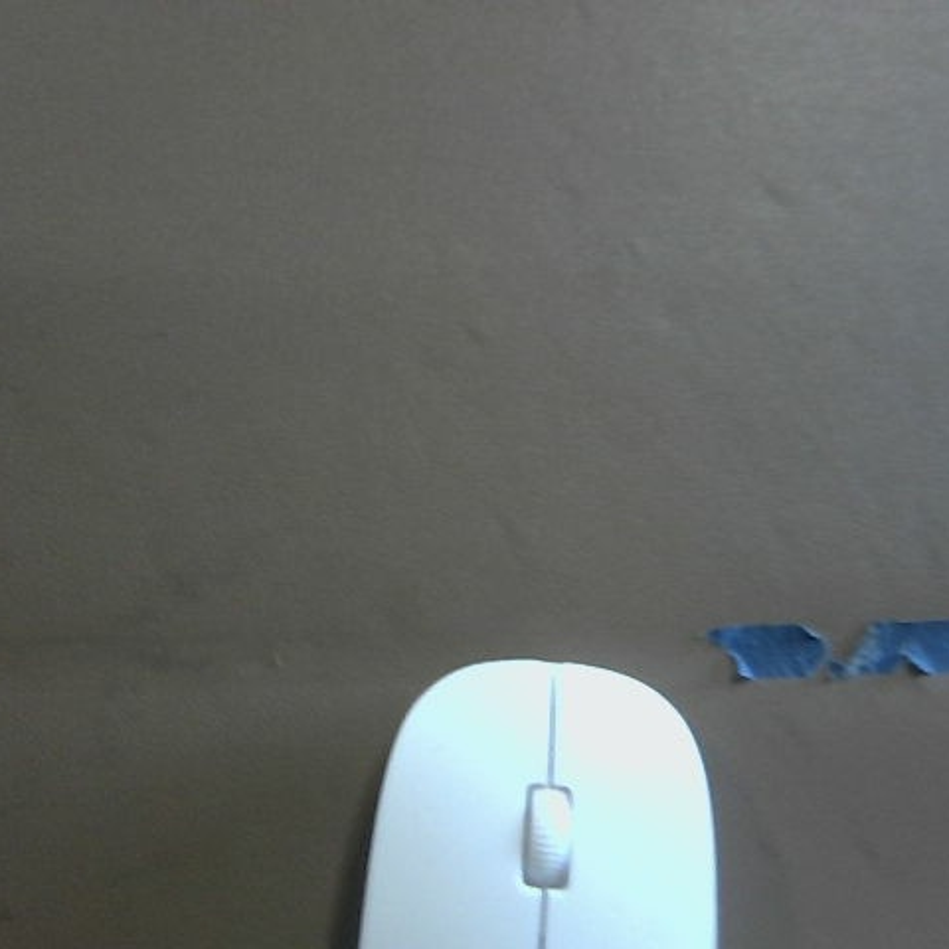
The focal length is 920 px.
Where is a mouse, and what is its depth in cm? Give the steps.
Position in the image: (544, 811)
Edges: (378, 803), (710, 803)
Apparent span = 710 - 378 = 332 px
Physical span ≈ 5.5 cm
Distance = focal length · physical span / apparent span = 920 · 5.5 / 332 = 15.2 cm
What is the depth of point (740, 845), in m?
0.168
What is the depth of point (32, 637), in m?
0.171
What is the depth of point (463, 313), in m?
0.180
